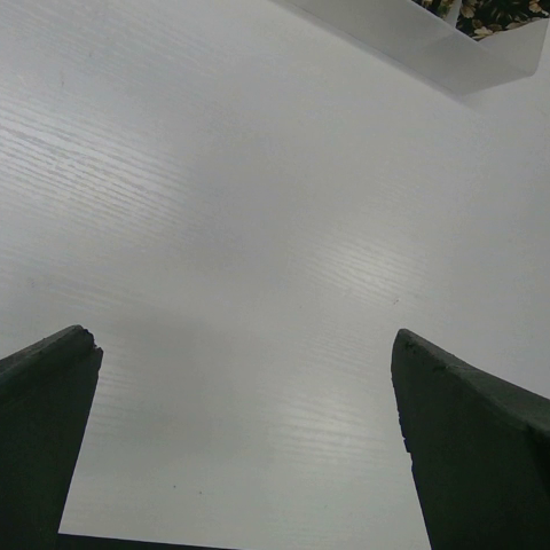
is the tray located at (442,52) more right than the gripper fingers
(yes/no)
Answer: yes
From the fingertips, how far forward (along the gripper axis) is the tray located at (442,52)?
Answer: The tray located at (442,52): 9.1 inches.
